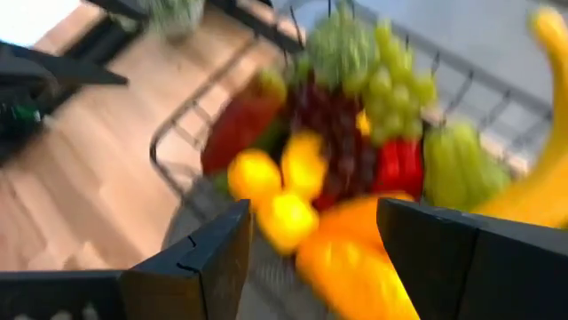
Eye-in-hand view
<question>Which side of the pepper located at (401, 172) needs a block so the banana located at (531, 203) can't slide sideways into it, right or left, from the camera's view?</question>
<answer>right</answer>
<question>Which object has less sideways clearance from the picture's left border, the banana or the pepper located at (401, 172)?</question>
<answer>the pepper</answer>
